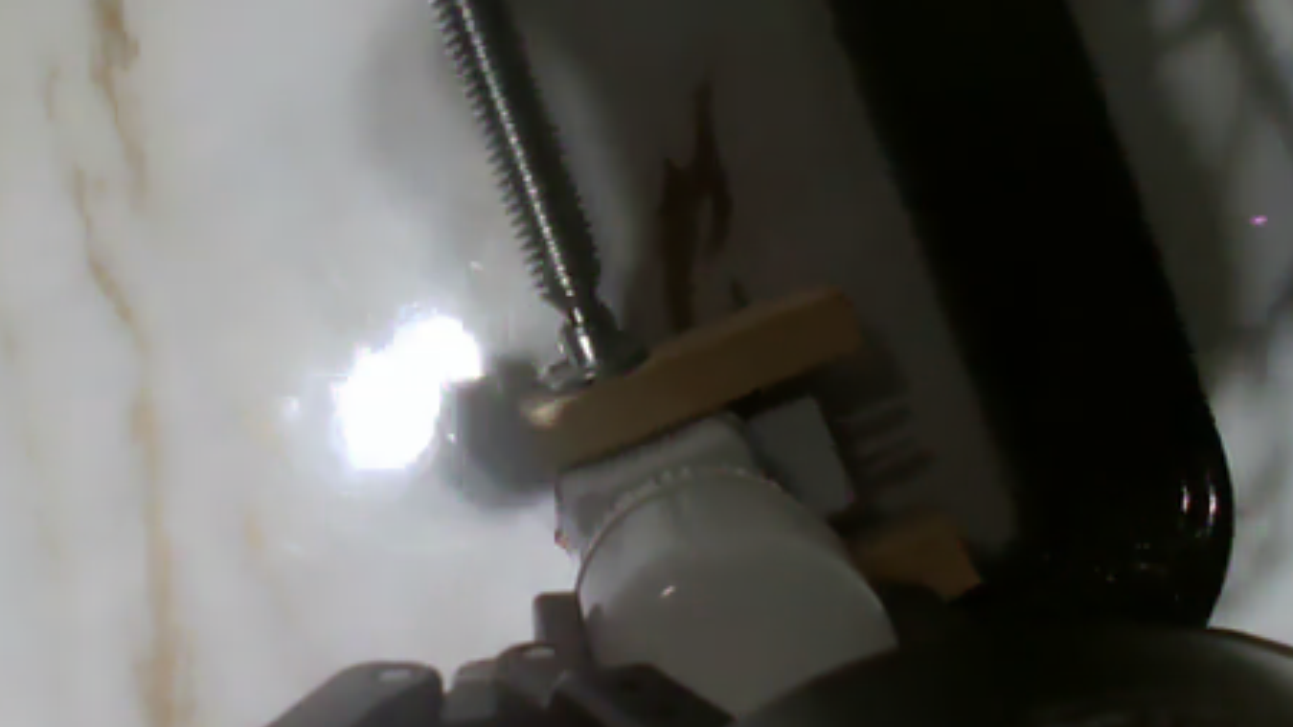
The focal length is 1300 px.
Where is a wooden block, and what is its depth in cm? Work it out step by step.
Pixel: (737, 357)
Opposite edges: (538, 443), (852, 308)
Apparent size = sqrt((852 - 538)^2 + (443 - 308)^2) = 342 px
Physical size ≈ 7.3 cm
Depth = focal length * physical size / apparent size = 1300 * 7.3 / 342 = 27.7 cm
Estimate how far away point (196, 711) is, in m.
0.31
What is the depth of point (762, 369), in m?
0.27
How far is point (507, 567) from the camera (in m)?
0.31
